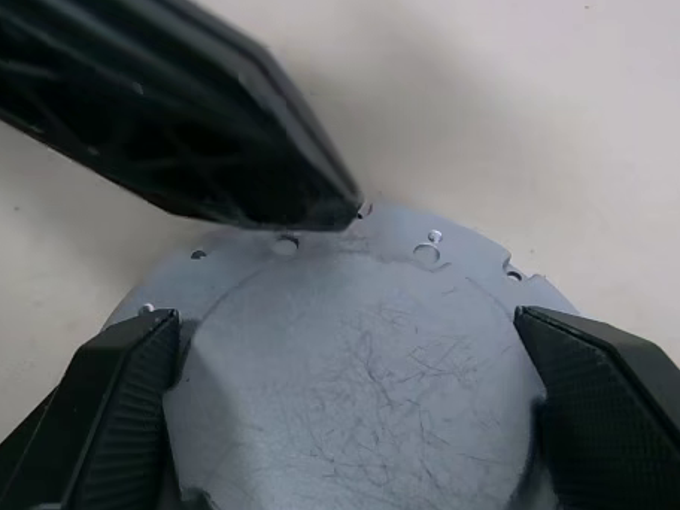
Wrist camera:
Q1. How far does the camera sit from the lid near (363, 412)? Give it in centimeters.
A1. 8.8 cm

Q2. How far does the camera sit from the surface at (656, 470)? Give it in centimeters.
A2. 6.6 cm

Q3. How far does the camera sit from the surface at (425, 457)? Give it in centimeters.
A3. 8.5 cm

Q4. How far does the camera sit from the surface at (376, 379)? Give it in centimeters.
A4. 9.2 cm

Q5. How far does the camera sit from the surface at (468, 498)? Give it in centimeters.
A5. 8.2 cm

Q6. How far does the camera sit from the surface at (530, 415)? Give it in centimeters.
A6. 9.0 cm

